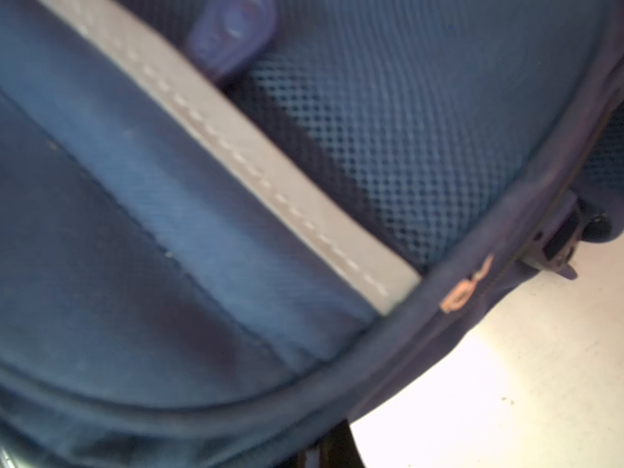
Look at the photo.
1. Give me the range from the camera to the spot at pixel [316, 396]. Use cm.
Its depth is about 5.1 centimeters.
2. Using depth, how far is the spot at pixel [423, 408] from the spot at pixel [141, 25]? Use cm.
Around 22.3 centimeters.
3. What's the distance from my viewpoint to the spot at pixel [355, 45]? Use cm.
5.2 centimeters or so.
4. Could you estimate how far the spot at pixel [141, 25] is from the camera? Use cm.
Roughly 4.7 centimeters from the viewpoint.
